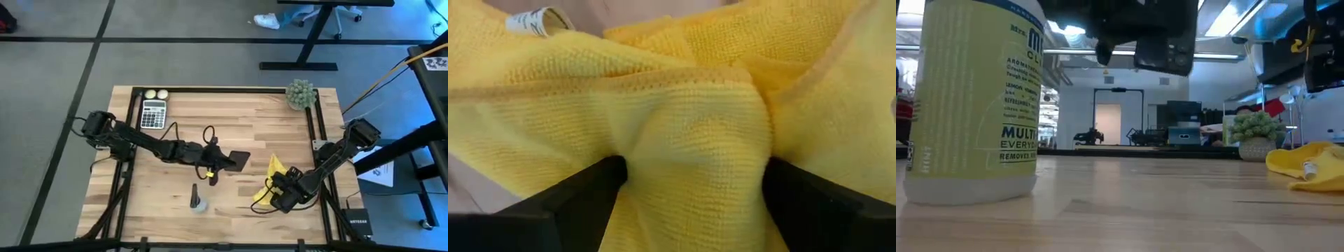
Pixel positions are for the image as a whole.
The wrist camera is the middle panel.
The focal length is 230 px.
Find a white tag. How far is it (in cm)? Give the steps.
Position in the image: (537, 19)
Edges: (510, 30), (566, 16)
Size in pixels = √((566 - 510)² + (30 - 16)²) = 58 px
Real size ≈ 2.4 cm
Depth = focal length · real size / size in pixels = 230 · 2.4 / 58 = 9.5 cm
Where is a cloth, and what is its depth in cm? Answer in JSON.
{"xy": [693, 161], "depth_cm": 8.4}
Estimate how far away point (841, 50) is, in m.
0.090
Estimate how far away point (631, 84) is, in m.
0.083
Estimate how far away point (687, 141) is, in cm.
8.3
